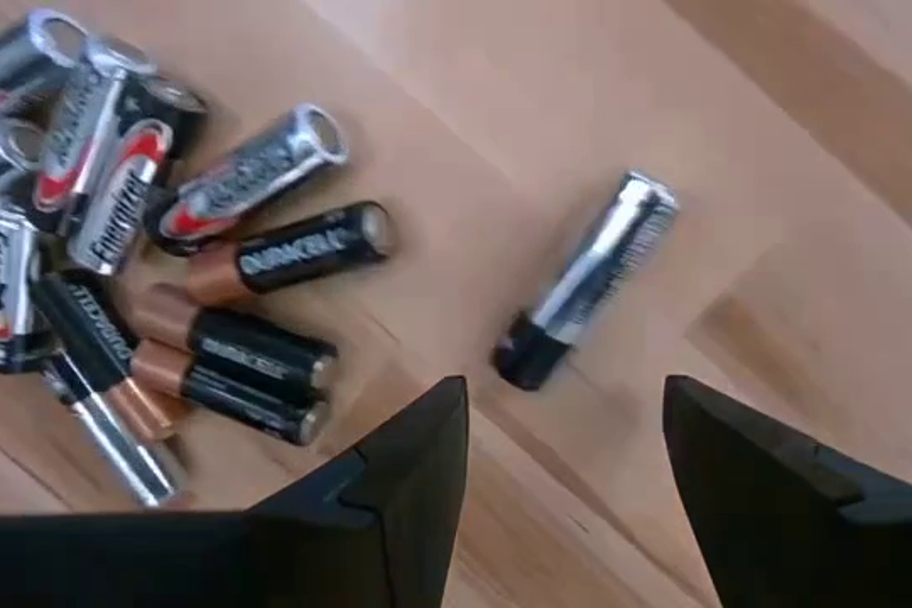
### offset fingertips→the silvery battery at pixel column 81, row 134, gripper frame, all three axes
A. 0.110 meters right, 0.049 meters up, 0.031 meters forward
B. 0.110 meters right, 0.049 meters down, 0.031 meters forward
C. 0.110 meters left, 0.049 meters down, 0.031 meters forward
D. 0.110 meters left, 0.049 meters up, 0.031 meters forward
D. 0.110 meters left, 0.049 meters up, 0.031 meters forward

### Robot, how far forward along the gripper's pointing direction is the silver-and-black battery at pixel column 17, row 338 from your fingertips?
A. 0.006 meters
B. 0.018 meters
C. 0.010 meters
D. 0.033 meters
D. 0.033 meters

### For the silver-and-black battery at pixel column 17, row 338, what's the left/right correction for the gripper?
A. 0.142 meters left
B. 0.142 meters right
A. 0.142 meters left

